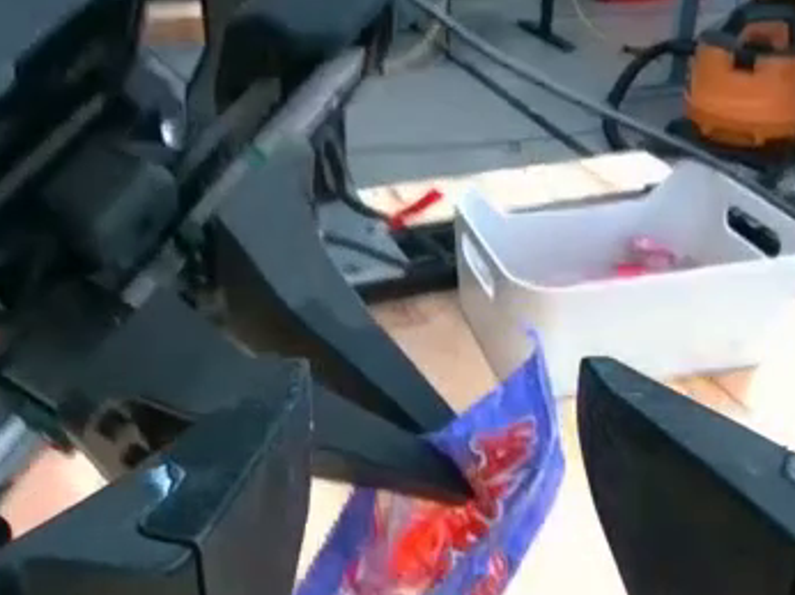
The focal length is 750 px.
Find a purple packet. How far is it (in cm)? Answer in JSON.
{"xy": [414, 563], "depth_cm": 15.0}
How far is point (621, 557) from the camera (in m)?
0.097
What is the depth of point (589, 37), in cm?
417.9
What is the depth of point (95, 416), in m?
0.130
